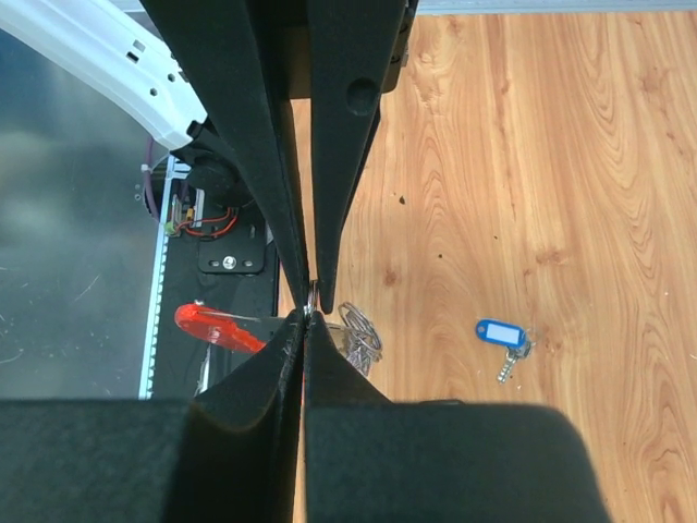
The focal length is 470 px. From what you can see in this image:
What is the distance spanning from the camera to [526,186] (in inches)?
20.54

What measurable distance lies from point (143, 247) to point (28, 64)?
0.303 meters

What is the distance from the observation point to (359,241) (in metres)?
0.501

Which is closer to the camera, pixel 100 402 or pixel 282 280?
pixel 100 402

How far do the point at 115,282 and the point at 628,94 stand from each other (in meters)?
0.617

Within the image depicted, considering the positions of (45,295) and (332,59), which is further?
(45,295)

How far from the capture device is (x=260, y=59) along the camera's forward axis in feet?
0.328

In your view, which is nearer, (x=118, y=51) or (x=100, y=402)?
(x=100, y=402)

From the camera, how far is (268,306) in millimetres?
477

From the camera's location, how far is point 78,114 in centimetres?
54.2

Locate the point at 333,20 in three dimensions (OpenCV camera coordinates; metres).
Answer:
(-0.003, -0.049, 0.095)

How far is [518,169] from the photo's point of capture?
52.8cm

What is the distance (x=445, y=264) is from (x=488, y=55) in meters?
0.274

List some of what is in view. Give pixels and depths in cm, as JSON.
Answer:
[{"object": "blue key", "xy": [498, 333], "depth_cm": 46.9}]

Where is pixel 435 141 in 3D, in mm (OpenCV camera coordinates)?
(98, -137, 538)

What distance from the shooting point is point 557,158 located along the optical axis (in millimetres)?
532

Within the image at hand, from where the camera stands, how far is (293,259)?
144mm

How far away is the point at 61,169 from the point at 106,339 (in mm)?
212
